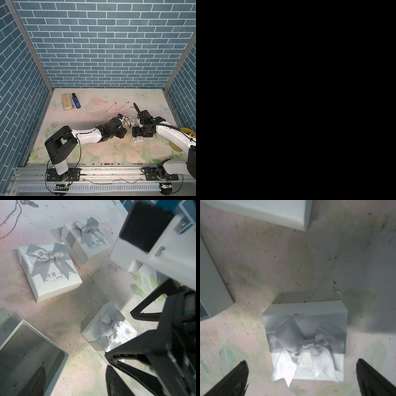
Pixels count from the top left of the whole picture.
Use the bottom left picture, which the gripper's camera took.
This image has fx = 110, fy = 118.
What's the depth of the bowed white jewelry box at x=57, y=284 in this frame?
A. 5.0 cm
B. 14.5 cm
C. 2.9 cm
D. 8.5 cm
B. 14.5 cm
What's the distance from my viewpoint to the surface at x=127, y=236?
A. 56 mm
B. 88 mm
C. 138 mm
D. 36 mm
B. 88 mm
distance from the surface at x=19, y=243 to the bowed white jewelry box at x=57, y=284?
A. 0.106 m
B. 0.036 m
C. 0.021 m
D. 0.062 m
A. 0.106 m
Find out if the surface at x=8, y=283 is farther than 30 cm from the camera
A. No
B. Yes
A. No
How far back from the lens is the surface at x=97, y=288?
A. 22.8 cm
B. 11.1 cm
A. 22.8 cm
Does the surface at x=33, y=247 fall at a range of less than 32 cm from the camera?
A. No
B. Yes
B. Yes
